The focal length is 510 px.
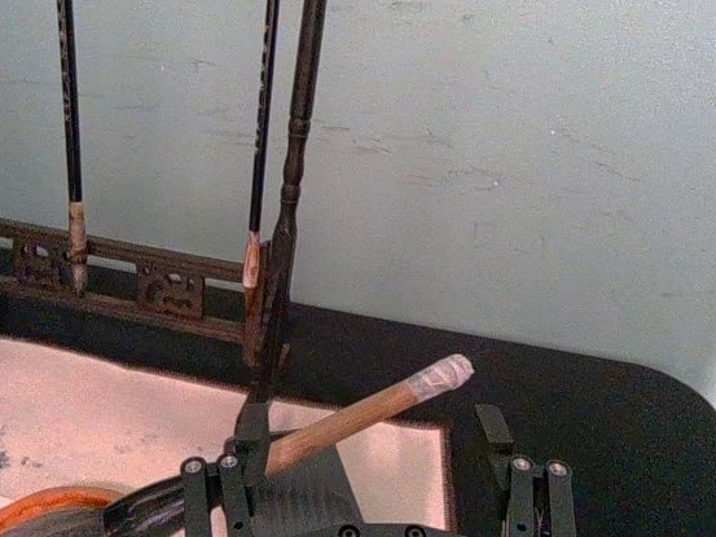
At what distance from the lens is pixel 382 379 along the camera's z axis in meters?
0.426

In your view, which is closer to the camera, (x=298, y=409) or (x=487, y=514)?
(x=487, y=514)

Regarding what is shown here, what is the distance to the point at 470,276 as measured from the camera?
499 mm

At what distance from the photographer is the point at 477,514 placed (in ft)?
1.039

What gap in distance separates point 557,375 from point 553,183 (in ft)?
0.572

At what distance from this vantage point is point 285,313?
35.5 centimetres

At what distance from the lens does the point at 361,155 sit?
463 mm

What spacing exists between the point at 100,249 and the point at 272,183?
7.20 inches

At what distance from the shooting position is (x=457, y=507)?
0.319 meters

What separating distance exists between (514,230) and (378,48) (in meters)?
0.204

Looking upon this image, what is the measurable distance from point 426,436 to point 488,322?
184 mm

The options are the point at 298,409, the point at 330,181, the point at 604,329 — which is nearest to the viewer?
the point at 298,409

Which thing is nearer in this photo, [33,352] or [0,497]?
[0,497]

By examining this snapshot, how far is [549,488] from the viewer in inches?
5.12

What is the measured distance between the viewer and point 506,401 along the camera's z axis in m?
0.423

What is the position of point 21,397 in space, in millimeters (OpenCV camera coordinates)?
(-233, 90, 347)

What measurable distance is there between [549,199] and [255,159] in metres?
0.284

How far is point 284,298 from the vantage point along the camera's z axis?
0.339m

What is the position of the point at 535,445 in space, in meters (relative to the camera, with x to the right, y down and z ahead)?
(0.131, 0.131, 0.381)

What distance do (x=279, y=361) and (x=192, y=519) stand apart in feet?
0.890

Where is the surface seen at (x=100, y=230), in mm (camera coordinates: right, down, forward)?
(-269, -39, 524)

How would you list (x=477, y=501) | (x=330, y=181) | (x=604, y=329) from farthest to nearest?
(x=604, y=329) → (x=330, y=181) → (x=477, y=501)
